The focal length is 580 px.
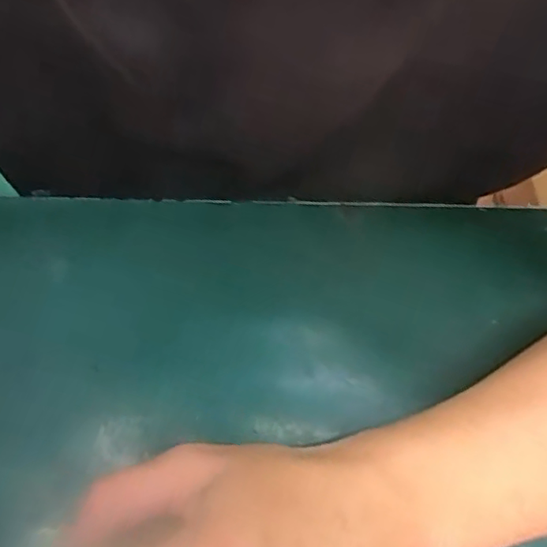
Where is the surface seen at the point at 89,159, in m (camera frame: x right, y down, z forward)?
(-0.107, -0.067, 0.331)

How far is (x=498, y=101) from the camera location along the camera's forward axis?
24.9 centimetres

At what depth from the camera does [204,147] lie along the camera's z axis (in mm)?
319

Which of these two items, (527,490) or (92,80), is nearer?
(527,490)

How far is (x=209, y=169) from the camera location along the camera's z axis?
0.33 m

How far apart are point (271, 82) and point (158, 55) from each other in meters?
0.06

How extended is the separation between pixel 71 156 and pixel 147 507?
203 mm

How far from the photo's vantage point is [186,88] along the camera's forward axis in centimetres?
28.4

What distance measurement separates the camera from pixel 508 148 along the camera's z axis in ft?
0.92

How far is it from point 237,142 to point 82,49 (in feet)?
0.29

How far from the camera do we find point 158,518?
0.21 meters

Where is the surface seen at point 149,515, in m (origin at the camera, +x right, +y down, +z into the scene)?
(-0.047, 0.091, 0.216)

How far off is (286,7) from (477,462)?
0.19 metres

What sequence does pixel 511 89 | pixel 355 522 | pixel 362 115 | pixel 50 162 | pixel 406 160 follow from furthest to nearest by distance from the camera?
1. pixel 50 162
2. pixel 406 160
3. pixel 362 115
4. pixel 511 89
5. pixel 355 522

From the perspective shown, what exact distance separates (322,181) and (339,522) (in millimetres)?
183

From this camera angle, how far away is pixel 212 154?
323 millimetres

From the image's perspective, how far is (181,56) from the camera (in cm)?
27.0

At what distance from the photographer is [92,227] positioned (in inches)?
11.90

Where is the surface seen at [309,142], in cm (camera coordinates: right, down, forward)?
(1.8, -6.7, 29.7)

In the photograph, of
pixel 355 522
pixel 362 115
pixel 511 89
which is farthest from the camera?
pixel 362 115

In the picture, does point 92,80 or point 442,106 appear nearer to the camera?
point 442,106

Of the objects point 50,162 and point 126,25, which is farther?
point 50,162

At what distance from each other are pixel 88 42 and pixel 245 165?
103 mm
